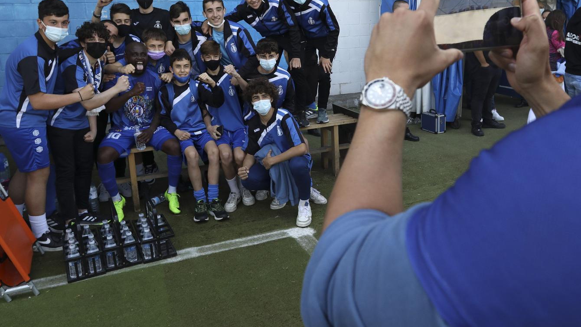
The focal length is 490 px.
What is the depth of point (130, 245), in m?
3.706
